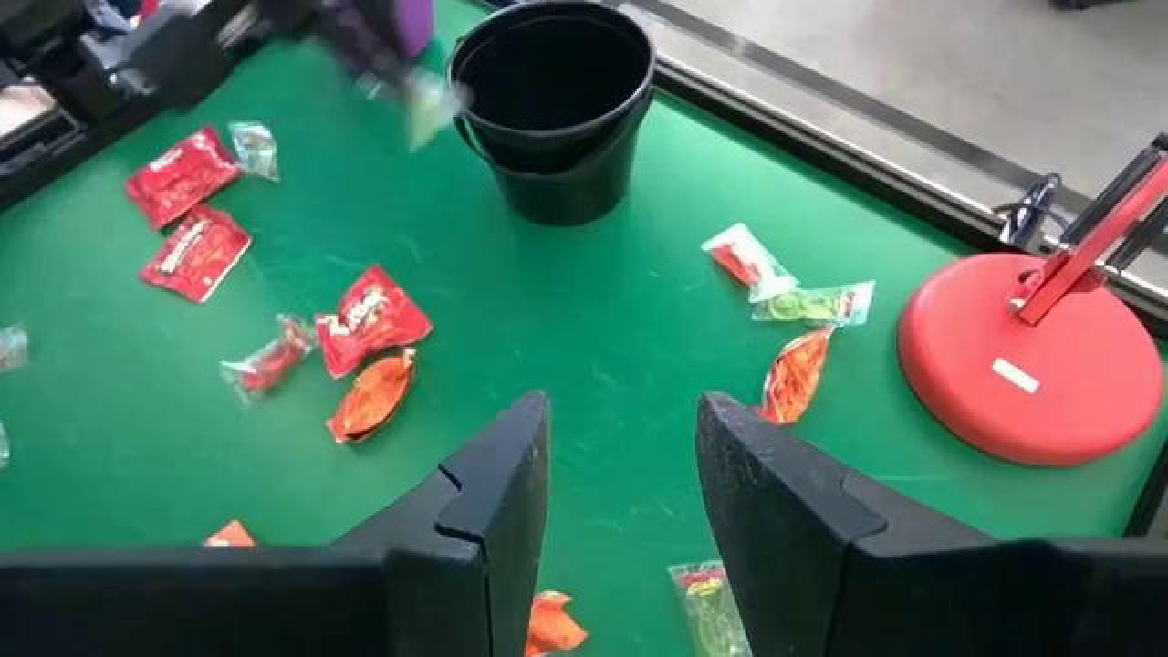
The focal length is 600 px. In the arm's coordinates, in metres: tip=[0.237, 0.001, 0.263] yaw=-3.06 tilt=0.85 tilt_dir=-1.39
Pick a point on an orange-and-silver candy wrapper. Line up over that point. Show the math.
Orange-and-silver candy wrapper: pixel (796, 371)
Where the gripper would land: (653, 574)
Offset right in the picture ≈ 0.099 m
Offset up in the picture ≈ 0.119 m
Picture right, in the arm's axes = (cos(yaw), sin(yaw)) = (cos(-3.06), sin(-3.06)) = (-0.997, -0.082)
Picture up, in the arm's axes = (-sin(yaw), cos(yaw)) = (0.082, -0.997)
Move = offset right × picture right + offset up × picture up = 0.099 × (-0.997, -0.082) + 0.119 × (0.082, -0.997) = (-0.089, -0.127) m
Goal = tip + move = (0.237, 0.001) + (-0.089, -0.127) = (0.148, -0.126) m
Distance to move = √((-0.089)² + (-0.127)²) = 0.155 m
Lined up already (within 0.02 m)? 0.155 ≥ 0.02, so no
